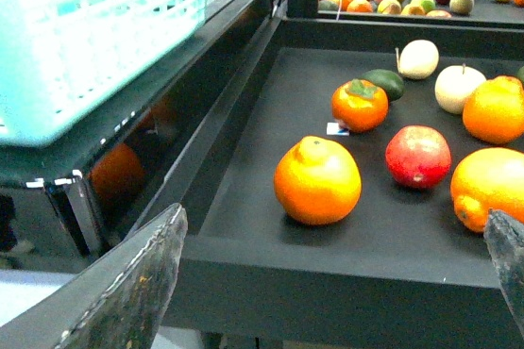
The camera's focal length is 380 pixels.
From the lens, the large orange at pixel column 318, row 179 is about 383 mm away.
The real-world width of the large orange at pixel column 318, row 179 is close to 93 mm.
